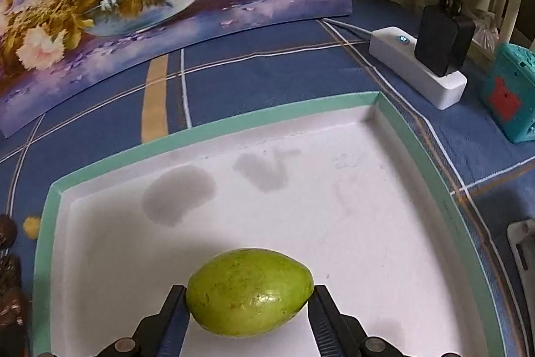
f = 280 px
Does a band rising from the image's bottom edge touch the power strip before it touches the green mango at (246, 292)?
no
Which is nearer the left edge of the frame, the power strip or the green mango?
the green mango
If the green mango were mistakenly moved to exactly where the power strip is, would it shift to the right or left?
right
If the two objects were slid sideways until they lined up along the camera's line of sight, which would block the other from view, the green mango or the power strip?
the green mango
